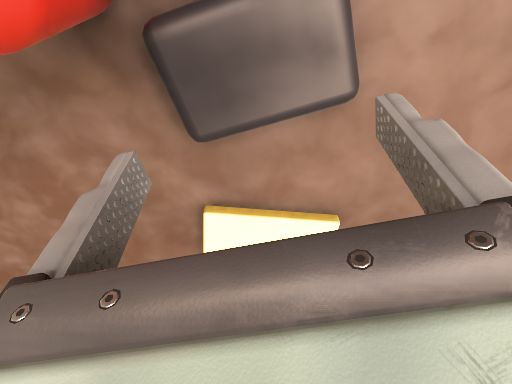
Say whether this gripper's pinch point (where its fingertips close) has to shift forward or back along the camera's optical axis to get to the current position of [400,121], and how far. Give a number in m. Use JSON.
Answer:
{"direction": "back", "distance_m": 0.034}

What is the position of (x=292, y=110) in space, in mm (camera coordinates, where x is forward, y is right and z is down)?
(224, 25, -57)

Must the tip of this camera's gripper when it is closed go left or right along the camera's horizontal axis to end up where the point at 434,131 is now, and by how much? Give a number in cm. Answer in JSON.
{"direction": "right", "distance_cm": 6.0}

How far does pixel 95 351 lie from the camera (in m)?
0.058

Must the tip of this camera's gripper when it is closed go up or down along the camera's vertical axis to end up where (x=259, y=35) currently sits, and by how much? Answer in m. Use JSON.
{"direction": "up", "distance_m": 0.071}

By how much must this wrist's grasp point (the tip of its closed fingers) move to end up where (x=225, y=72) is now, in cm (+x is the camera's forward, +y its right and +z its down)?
(5.6, -1.9, -5.4)

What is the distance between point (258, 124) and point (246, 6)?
75 mm

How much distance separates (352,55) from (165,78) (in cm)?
12.1

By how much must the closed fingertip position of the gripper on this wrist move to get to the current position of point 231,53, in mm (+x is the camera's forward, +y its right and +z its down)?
(49, -14, -63)

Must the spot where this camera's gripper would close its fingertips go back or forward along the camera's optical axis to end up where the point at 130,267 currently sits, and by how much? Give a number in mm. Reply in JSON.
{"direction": "back", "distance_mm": 79}

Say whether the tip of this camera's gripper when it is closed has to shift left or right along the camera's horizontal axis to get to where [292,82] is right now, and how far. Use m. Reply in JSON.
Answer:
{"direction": "right", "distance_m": 0.025}

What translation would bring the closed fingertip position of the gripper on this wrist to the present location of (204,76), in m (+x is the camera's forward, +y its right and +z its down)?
(0.057, -0.032, -0.052)

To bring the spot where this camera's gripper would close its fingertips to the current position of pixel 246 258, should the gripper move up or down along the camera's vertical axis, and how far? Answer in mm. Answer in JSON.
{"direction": "down", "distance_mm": 36}

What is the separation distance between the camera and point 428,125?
109mm

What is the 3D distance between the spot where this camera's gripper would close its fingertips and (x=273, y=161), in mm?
128

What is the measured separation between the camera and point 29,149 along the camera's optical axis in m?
0.270

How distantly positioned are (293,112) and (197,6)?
3.48 inches

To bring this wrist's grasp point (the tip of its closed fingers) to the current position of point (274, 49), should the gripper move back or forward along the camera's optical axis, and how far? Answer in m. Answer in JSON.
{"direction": "forward", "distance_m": 0.047}

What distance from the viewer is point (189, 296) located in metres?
0.062

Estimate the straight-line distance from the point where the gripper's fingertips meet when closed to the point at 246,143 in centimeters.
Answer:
11.7
